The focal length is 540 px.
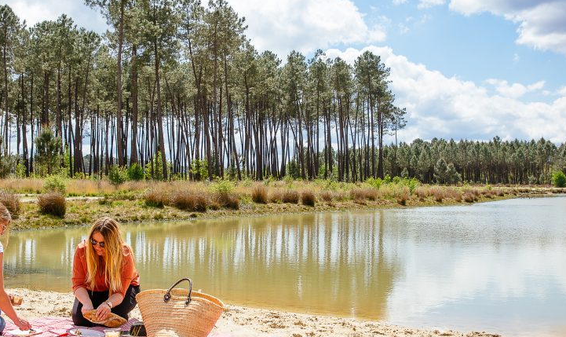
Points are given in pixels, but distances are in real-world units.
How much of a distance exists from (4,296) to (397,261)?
31.0 feet

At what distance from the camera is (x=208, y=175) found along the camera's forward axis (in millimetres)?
37970

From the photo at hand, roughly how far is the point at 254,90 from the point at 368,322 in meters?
44.2

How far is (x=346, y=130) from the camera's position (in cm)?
6097

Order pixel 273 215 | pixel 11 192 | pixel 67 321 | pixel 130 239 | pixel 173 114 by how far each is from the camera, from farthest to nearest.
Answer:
pixel 173 114
pixel 273 215
pixel 11 192
pixel 130 239
pixel 67 321

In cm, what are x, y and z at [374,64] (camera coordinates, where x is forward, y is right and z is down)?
(5516, 929, -1064)

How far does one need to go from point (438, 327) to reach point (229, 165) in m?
51.3

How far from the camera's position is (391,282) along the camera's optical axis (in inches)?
402

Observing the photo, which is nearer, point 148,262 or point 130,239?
point 148,262

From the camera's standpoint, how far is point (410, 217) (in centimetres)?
2738

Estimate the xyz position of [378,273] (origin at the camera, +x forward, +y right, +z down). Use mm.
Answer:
(11104, 1937, 2132)

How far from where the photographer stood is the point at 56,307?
23.3 ft

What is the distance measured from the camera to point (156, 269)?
11.1m

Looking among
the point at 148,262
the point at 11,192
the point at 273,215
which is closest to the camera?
the point at 148,262

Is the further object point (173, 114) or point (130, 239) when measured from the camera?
point (173, 114)

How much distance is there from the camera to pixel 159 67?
1447 inches

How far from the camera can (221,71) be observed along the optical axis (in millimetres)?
44040

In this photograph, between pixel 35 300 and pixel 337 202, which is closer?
pixel 35 300

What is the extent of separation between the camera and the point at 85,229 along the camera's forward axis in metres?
18.1

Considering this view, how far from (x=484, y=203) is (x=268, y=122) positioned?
90.2 ft

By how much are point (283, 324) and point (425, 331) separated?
5.70 ft

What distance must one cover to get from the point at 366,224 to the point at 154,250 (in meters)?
11.6

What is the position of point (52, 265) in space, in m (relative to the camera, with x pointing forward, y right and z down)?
(11.41, -4.98, 2.10)
